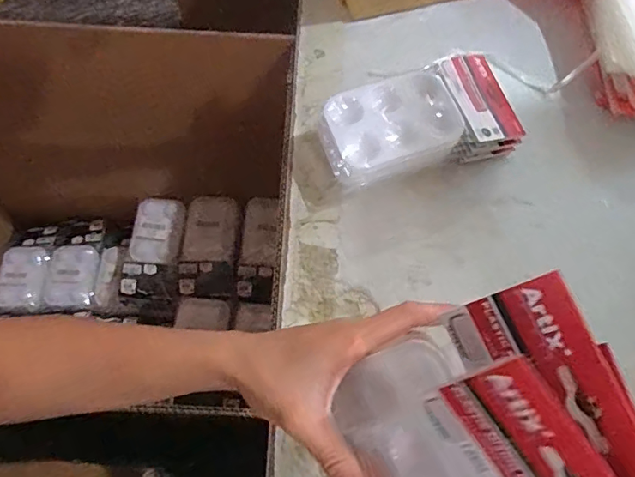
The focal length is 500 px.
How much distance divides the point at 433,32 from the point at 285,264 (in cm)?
34.3

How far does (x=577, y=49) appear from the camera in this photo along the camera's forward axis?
2.025 feet

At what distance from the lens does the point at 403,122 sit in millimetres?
475

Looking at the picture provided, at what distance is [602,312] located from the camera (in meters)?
0.473

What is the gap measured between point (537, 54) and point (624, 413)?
519 millimetres

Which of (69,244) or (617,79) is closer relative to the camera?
(617,79)

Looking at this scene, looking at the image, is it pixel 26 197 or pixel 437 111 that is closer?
pixel 437 111

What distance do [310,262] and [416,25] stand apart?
33.4 centimetres

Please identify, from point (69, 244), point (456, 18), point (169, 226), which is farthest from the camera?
point (69, 244)

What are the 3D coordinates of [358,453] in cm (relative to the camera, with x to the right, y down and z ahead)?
(2.3, 12.1, 28.3)

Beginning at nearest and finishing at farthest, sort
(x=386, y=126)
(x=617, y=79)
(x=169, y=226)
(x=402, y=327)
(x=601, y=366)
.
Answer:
(x=601, y=366) < (x=402, y=327) < (x=386, y=126) < (x=617, y=79) < (x=169, y=226)

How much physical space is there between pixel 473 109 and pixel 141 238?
2.126ft

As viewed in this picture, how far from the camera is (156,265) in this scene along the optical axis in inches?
35.27

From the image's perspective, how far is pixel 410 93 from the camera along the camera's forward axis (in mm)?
491

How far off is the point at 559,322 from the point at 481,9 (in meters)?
0.540

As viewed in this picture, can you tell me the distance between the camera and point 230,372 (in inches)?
11.53

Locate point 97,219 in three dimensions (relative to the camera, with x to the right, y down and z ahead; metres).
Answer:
(-0.454, -0.040, 1.037)

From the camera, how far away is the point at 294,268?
0.484 m

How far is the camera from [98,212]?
102.8 centimetres

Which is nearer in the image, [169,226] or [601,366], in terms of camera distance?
[601,366]

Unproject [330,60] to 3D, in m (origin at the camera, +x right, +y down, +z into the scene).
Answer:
(0.016, -0.210, 0.592)

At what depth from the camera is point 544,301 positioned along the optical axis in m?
0.188

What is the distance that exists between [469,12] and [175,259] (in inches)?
23.78
